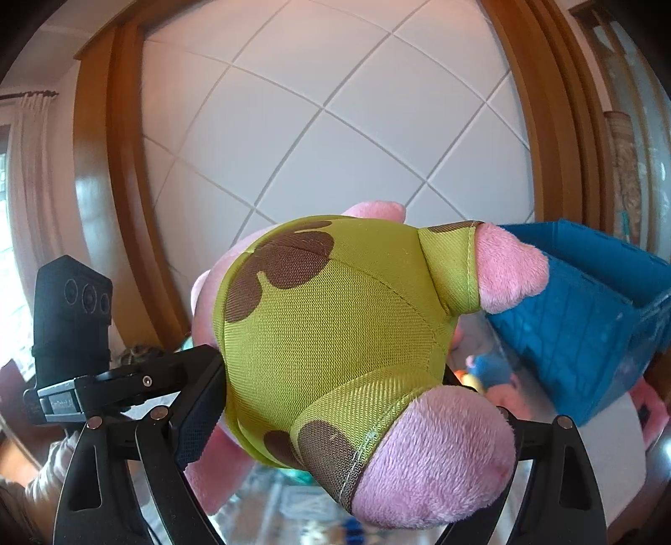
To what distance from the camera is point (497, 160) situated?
70.9 cm

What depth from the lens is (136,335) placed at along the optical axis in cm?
92.7

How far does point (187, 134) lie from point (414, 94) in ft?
2.731

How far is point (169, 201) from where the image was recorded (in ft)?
2.783

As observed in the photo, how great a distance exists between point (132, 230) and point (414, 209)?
106.9 cm

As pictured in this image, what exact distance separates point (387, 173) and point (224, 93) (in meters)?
0.665

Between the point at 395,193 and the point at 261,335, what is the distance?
818mm

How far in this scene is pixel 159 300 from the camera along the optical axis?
898 mm

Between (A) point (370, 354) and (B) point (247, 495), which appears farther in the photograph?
(B) point (247, 495)

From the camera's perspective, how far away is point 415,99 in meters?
0.665

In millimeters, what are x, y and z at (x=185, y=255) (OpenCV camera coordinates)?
(-585, -121, 930)

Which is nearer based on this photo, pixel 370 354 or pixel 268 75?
pixel 370 354

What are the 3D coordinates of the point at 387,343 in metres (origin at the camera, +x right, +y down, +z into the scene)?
(0.018, 0.018, 0.080)

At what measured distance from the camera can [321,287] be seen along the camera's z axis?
0.085 metres

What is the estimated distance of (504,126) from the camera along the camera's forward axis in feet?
2.143

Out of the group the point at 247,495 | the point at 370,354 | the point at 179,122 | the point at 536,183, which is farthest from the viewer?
the point at 179,122

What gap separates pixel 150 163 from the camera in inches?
30.96
